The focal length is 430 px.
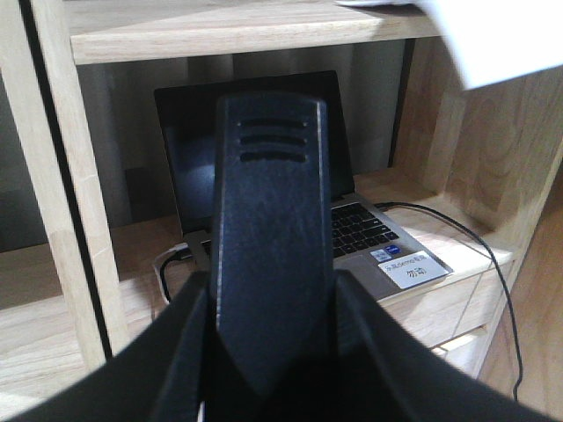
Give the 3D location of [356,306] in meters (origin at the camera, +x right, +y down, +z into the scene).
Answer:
(0.019, 0.025, 0.095)

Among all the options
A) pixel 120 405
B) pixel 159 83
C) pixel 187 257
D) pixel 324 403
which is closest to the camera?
pixel 120 405

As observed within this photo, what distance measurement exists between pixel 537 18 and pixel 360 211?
41.7cm

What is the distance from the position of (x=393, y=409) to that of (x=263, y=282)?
1.93 inches

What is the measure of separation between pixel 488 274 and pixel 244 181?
63.1cm

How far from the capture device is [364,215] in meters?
0.686

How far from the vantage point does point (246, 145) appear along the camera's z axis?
118mm

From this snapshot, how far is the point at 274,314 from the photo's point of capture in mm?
104

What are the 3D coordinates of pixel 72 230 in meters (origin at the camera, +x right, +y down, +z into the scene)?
(-0.145, 0.027, 0.318)

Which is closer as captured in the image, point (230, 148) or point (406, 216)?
point (230, 148)

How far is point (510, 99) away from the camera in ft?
1.989

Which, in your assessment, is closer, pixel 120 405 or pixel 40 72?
pixel 120 405

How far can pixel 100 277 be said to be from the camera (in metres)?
0.351

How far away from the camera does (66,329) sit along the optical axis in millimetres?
489

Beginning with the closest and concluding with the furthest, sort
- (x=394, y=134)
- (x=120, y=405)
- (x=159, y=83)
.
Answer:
(x=120, y=405)
(x=159, y=83)
(x=394, y=134)

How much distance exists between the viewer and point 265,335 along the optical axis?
4.01 inches

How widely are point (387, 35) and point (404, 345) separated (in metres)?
0.332

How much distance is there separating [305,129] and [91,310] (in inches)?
12.01

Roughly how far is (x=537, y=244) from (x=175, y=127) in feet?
1.821

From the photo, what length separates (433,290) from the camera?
23.24 inches

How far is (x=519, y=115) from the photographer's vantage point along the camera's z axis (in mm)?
600

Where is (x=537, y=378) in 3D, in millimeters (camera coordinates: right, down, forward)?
(423, 292, 688)

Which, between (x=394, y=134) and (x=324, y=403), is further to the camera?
(x=394, y=134)
